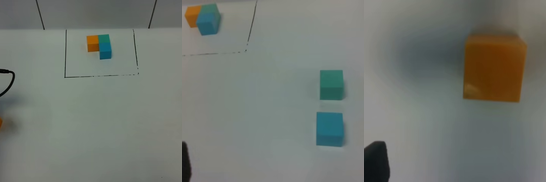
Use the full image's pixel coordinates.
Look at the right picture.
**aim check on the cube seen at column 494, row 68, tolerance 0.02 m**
no

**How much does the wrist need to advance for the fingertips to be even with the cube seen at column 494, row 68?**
Approximately 0.04 m.

